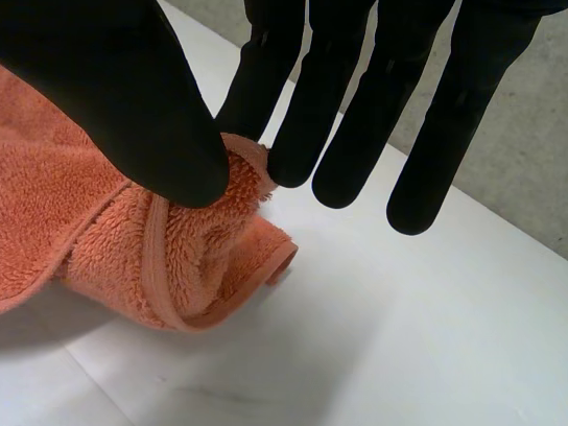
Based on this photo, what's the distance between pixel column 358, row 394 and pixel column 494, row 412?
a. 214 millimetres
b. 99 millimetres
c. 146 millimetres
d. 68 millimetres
b
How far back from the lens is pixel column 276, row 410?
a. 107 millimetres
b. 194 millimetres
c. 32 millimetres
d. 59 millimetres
b
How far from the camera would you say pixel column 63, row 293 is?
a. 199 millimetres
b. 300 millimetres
a
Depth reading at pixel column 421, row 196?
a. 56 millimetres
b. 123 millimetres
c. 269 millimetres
b
